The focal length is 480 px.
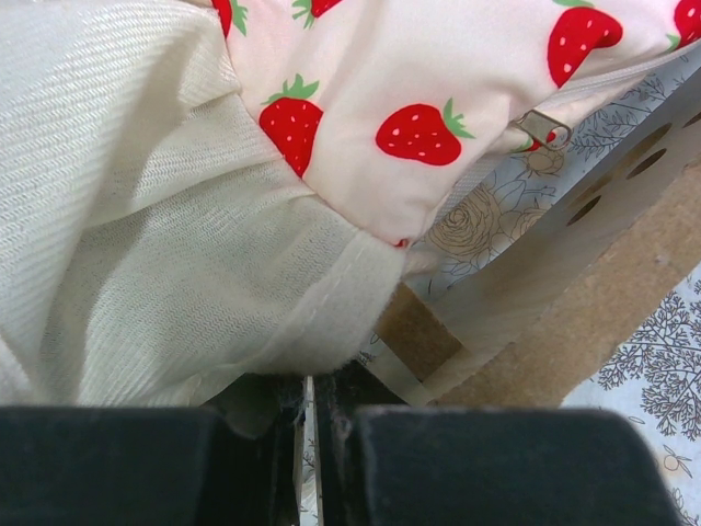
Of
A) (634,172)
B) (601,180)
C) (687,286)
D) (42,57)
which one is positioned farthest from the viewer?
(687,286)

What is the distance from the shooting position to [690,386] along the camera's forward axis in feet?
0.768

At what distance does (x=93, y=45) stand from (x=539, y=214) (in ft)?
0.720

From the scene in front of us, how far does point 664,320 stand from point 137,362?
246 mm

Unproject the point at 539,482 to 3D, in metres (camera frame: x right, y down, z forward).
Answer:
(0.012, 0.014, 0.031)

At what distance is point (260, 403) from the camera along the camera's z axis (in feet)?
0.255

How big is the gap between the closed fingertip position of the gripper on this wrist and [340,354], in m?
0.056

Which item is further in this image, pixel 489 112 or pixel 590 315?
pixel 489 112

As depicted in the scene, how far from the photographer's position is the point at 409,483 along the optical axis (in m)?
0.030

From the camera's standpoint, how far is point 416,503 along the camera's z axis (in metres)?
0.030

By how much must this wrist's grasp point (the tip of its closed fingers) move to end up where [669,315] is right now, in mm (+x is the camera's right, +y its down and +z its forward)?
(167, 5, 92)

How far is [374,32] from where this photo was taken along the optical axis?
0.098 m

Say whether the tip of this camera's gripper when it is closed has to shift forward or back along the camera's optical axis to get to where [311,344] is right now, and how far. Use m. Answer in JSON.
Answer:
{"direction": "back", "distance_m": 0.056}

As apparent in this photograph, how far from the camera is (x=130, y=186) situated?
82mm

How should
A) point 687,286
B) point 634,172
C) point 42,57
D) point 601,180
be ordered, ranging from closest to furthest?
point 42,57, point 634,172, point 601,180, point 687,286

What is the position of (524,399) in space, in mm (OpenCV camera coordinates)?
(28, 23, 80)

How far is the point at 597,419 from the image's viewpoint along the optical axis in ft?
0.112

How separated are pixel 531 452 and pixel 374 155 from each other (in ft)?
0.254

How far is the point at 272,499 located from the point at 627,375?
22.6 cm

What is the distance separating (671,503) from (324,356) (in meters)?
0.067

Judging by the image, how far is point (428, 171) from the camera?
0.330ft

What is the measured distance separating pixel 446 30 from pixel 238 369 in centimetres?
7.9

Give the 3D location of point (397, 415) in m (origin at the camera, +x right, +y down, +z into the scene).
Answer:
(0.003, 0.011, 0.033)

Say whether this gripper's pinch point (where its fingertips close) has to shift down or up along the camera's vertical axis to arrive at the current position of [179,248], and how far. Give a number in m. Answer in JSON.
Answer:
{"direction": "up", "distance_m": 0.023}

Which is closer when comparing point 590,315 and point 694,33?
point 590,315

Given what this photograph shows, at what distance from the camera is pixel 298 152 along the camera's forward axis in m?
0.102
